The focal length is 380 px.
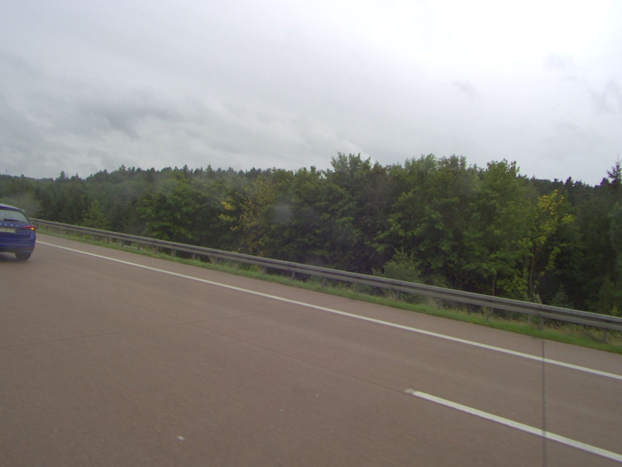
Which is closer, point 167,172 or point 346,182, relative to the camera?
point 346,182

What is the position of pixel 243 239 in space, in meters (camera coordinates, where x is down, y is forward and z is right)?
(0.85, 52.57, -9.26)

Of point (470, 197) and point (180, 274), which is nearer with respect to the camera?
point (180, 274)

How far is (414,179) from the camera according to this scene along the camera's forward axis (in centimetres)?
4055

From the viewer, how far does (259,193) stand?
55.9 meters

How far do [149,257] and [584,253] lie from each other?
137 feet

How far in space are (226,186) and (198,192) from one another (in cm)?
651

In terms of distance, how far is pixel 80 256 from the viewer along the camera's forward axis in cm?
1349

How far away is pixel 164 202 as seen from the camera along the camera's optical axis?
5531 cm

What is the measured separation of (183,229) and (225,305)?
4835cm

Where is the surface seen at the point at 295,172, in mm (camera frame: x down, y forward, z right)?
(-7512, 49921, -1979)

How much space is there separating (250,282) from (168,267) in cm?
325

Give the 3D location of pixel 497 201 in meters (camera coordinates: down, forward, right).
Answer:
(-2.75, 34.62, 16.77)

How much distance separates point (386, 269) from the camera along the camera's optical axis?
87.8ft

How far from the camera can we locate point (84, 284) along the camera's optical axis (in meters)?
8.34

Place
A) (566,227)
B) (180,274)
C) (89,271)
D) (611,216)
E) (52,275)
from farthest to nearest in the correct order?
1. (566,227)
2. (611,216)
3. (180,274)
4. (89,271)
5. (52,275)

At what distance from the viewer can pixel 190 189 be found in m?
57.2

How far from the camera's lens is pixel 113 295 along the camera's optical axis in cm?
752

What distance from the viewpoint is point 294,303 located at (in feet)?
31.1

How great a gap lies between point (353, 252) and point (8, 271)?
35469 mm

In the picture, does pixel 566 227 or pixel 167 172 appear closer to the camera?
pixel 566 227

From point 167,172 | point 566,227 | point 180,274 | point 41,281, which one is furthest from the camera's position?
point 167,172

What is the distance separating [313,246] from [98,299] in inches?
1591
